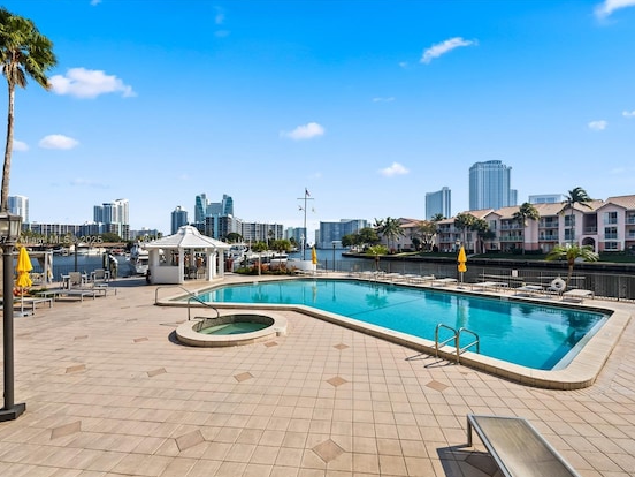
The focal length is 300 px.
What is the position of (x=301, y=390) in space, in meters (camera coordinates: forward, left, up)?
(4.99, 0.25, -2.54)

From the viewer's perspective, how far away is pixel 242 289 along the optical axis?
17.4 metres

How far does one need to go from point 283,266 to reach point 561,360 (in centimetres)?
1777

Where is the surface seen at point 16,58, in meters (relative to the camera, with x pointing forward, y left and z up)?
(12.32, 12.08, 7.23)

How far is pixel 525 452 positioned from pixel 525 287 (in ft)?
47.2

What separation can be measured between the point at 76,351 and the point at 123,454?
473 centimetres

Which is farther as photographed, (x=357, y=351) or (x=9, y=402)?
(x=357, y=351)

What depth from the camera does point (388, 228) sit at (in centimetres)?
7069

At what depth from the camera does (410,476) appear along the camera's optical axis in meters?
3.04

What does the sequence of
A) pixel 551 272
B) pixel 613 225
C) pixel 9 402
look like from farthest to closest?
pixel 613 225 → pixel 551 272 → pixel 9 402

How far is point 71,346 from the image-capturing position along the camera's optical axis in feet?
23.8

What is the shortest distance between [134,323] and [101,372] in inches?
155

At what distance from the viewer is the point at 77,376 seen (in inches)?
221

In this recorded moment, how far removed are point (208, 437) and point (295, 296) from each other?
1213cm

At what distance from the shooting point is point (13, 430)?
396 cm

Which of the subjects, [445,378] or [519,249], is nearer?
[445,378]

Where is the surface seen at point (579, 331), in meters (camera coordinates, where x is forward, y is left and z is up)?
(9.77, -8.76, -3.11)

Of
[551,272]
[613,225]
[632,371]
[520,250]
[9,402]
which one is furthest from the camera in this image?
[520,250]

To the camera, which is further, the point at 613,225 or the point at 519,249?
the point at 519,249

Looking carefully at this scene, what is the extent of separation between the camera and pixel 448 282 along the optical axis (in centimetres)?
1776

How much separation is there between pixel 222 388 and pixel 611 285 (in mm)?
31304

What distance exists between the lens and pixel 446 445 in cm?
352

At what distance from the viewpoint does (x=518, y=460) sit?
2.79 metres
